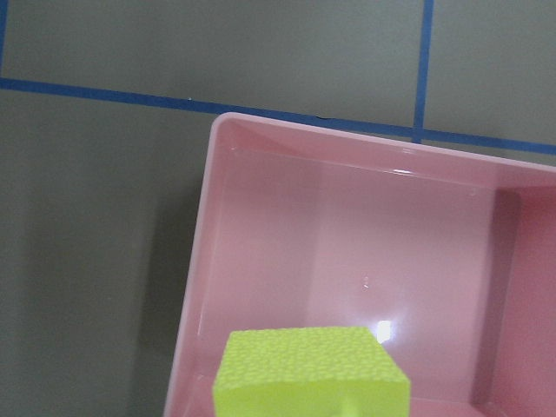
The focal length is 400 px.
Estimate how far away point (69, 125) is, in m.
0.37
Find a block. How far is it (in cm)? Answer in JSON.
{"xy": [346, 388], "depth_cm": 18.8}
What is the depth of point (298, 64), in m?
0.38
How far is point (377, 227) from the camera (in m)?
0.39
